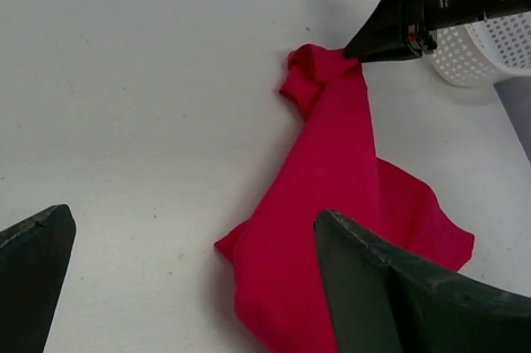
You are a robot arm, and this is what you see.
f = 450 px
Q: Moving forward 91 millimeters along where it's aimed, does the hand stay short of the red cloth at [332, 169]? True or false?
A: true
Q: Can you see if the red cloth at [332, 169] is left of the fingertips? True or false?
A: false
